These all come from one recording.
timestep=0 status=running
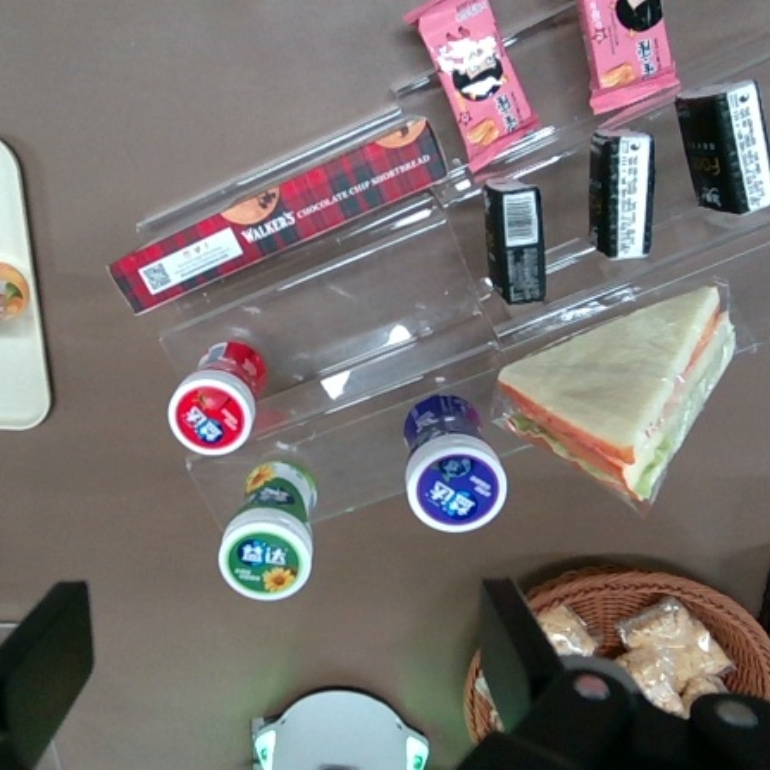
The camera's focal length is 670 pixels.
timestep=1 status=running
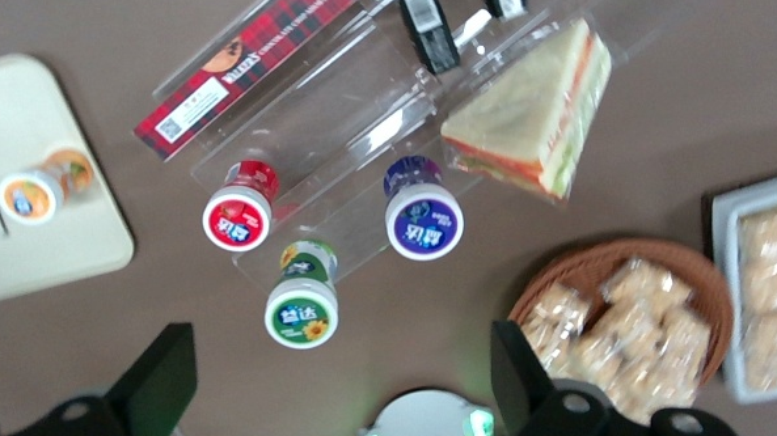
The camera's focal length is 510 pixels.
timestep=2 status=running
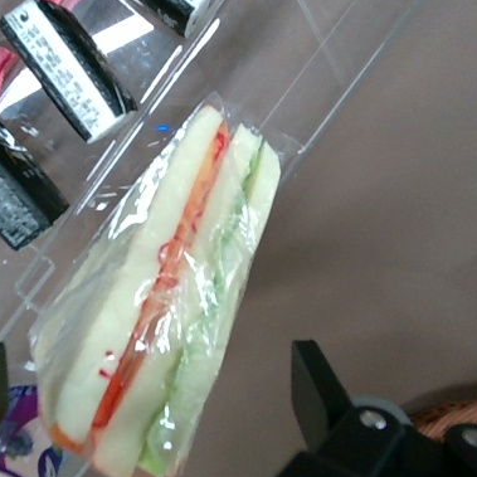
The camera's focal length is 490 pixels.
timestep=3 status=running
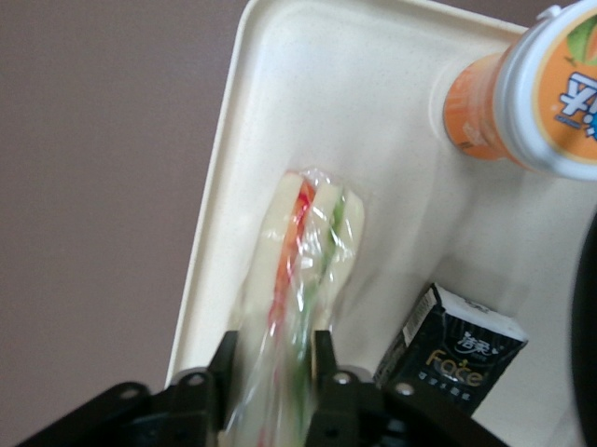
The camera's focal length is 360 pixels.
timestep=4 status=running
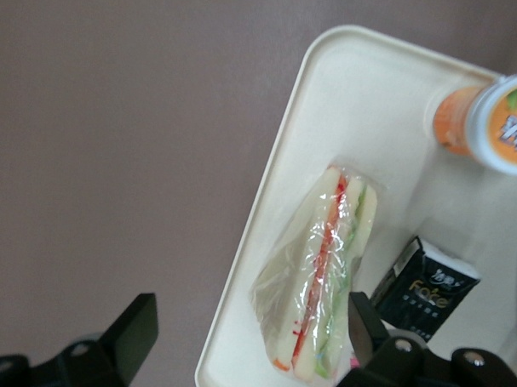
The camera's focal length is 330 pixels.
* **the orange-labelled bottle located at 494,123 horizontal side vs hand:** Right
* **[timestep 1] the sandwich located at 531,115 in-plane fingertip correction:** Right by 11.2cm, up by 5.4cm
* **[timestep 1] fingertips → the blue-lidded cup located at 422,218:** 20.6cm
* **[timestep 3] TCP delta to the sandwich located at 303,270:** Right by 1.0cm, up by 3.4cm, forward by 0.1cm
